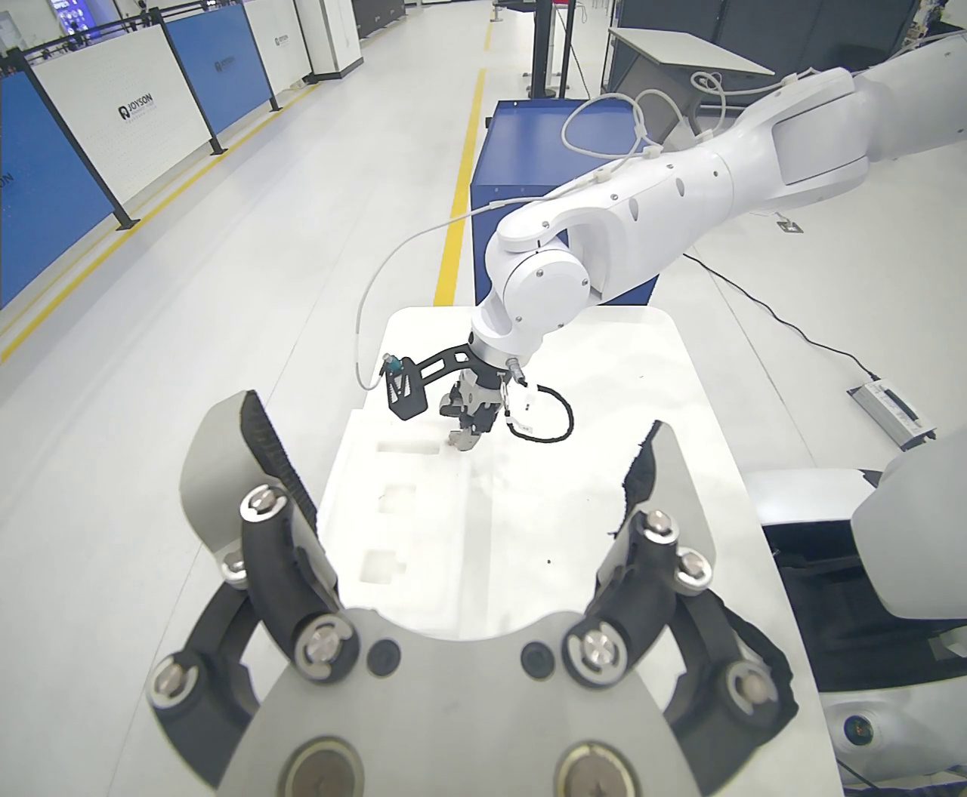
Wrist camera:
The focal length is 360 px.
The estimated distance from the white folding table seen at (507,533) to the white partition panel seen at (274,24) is two hundred thirty-nine inches.
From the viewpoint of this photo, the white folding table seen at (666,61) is sixty-six inches away.
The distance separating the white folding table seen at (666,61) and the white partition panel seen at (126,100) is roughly one hundred forty-three inches.
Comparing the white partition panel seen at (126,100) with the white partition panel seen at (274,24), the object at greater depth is the white partition panel seen at (274,24).
